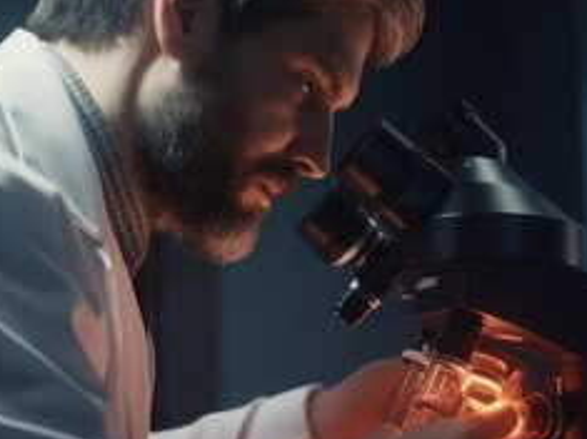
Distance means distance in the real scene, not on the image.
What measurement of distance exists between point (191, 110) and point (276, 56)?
0.09 meters

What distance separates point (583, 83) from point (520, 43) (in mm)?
303

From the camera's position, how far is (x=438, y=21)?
14.4 ft

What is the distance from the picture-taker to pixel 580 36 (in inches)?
179

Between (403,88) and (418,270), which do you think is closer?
(418,270)

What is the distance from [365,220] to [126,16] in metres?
0.30

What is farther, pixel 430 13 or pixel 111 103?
pixel 430 13

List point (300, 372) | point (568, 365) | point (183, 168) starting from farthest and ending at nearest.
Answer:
point (300, 372)
point (183, 168)
point (568, 365)

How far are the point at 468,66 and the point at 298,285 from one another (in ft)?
3.98

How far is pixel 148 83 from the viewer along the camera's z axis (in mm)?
1077

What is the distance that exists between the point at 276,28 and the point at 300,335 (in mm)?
2913

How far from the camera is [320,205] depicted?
3.35 feet

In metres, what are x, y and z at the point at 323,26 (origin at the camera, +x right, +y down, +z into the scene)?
(0.03, -0.18, 1.08)

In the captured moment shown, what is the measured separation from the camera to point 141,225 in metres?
1.16

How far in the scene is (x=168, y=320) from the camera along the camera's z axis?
11.9ft

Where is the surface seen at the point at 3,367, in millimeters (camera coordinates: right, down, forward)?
(-176, 90, 703)

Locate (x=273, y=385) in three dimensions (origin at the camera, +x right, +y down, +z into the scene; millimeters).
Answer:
(-66, 553, 3816)

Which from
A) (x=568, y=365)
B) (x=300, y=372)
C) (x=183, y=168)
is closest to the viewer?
(x=568, y=365)

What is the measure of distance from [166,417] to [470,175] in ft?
9.03

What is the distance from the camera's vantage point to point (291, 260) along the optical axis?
12.8 feet

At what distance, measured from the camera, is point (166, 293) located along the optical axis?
365 cm

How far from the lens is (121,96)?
3.55 ft
